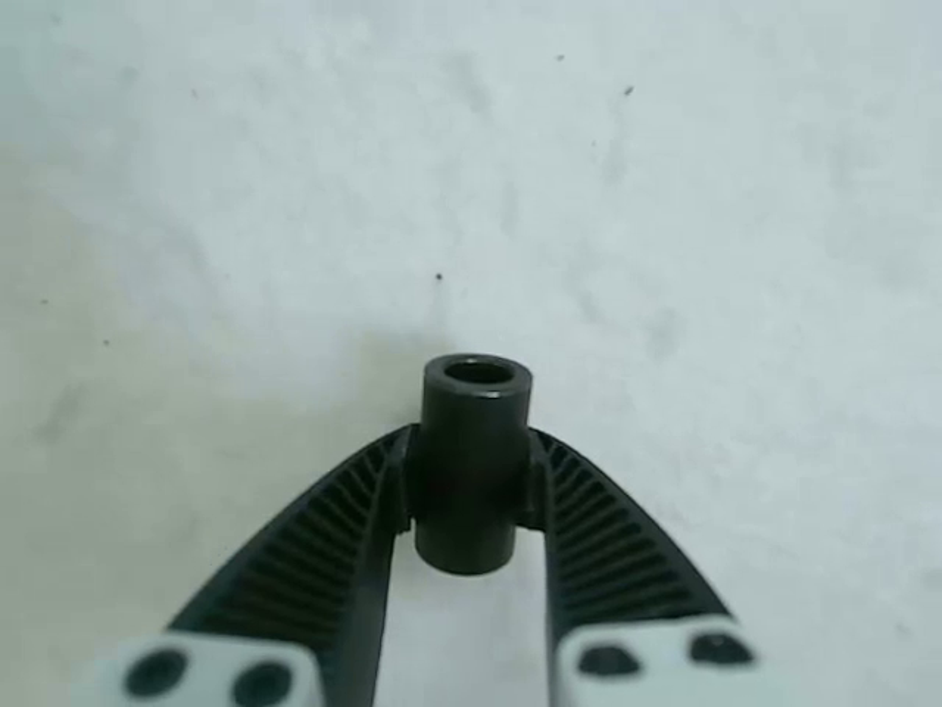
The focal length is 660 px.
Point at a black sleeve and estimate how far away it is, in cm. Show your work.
Location: (474, 399)
Endpoints: (470, 354), (470, 575)
Size in the image = 575 − 354 = 221 px
Physical size ≈ 4.0 cm
Depth = focal length × physical size ÷ size in the image = 660 × 4.0 ÷ 221 = 11.9 cm
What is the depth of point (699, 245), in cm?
13.3
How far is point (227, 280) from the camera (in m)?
0.131
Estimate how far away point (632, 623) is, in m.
0.080
